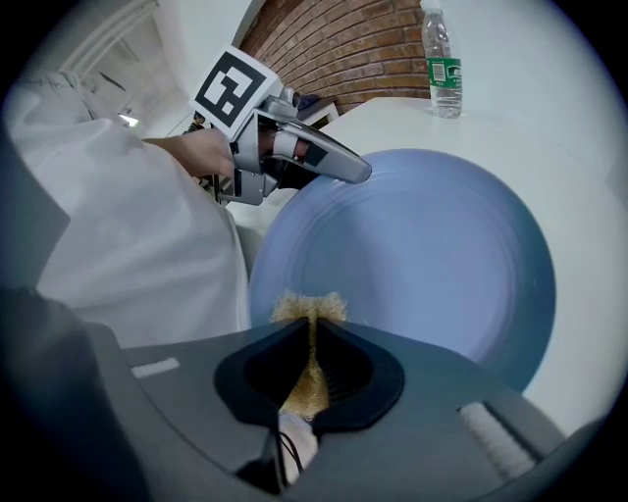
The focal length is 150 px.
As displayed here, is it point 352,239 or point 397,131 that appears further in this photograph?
point 397,131

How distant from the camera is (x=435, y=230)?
115 mm

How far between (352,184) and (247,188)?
12.2 cm

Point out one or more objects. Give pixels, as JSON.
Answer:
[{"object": "scruffy yellowish fibre sponge", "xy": [307, 306]}]

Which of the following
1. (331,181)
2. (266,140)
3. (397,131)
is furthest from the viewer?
(397,131)

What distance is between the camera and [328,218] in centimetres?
16.3

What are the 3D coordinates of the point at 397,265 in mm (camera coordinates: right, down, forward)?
(73, 16, 120)

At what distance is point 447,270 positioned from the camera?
99mm

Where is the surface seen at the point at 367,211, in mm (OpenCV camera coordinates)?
(56, -37, 150)

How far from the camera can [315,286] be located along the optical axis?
142 mm

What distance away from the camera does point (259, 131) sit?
0.331 feet

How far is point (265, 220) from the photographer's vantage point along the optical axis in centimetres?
23.6

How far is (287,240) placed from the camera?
0.523ft

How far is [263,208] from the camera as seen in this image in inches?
10.05

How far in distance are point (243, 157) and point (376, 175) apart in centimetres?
13.8

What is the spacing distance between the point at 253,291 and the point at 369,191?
0.171 meters

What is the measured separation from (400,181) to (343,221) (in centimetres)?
7.7

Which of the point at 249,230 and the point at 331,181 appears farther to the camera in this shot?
the point at 249,230
